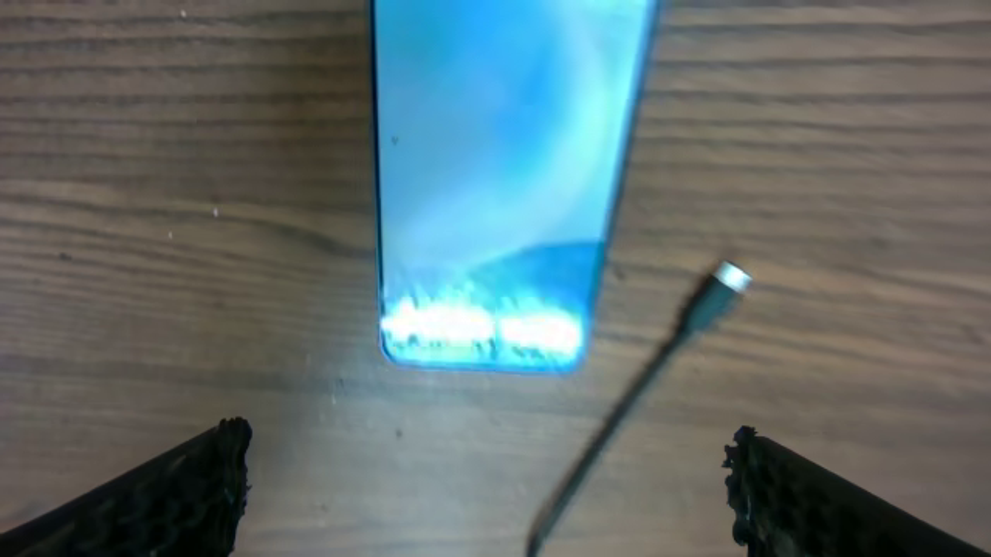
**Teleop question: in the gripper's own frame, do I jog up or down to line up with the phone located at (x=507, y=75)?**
up

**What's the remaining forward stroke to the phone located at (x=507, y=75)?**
approximately 7.8 centimeters

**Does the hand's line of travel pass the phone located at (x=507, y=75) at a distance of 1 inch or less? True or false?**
false

